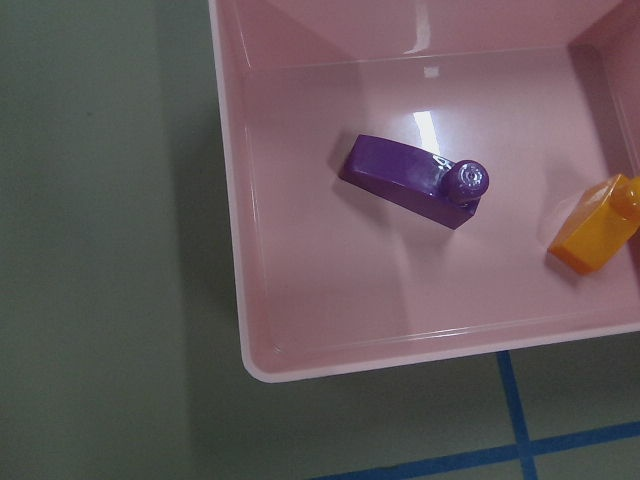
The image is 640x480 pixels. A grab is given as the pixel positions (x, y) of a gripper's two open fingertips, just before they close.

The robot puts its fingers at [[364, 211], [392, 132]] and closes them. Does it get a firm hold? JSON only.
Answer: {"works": true}

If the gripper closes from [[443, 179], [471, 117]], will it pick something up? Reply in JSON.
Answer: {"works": false, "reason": "finger_hits_object"}

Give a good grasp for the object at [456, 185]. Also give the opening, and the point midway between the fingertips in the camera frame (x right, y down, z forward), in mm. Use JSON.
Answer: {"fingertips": [[399, 207], [426, 142]], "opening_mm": 54, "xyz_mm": [66, -49, 331]}

